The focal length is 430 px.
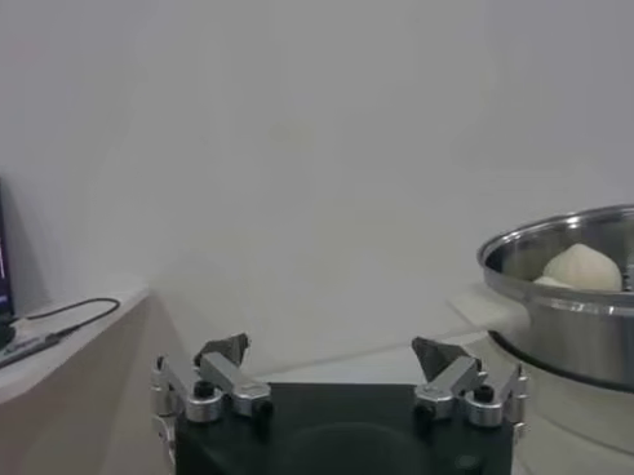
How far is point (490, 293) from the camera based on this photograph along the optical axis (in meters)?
0.39

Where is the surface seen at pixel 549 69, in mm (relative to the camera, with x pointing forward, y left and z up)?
(678, -369, 267)

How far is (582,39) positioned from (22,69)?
920mm

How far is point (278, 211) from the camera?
717 mm

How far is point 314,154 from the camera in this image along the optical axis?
27.74 inches

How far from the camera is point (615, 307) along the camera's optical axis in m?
0.29

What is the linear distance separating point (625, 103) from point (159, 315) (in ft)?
2.79

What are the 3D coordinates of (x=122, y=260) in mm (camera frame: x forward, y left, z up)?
(741, 342, -40)

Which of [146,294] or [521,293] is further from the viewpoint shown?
[146,294]

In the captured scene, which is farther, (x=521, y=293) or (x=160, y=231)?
(x=160, y=231)

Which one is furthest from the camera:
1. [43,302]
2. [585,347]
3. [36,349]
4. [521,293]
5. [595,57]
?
[43,302]

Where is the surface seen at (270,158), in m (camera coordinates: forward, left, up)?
(0.709, 0.077, 0.131)

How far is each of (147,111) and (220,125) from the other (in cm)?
12.5

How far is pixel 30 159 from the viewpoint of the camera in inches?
28.83

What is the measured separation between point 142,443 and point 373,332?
18.78 inches

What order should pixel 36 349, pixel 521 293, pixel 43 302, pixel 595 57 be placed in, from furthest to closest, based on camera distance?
pixel 43 302 > pixel 595 57 > pixel 36 349 > pixel 521 293

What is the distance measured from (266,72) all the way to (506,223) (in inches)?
18.30

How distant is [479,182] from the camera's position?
0.70 meters

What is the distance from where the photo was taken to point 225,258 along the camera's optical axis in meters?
0.73

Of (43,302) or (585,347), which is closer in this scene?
(585,347)

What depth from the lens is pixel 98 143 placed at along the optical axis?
0.72 metres

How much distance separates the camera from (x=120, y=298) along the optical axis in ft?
2.21

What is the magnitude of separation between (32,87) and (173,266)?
38.7 cm
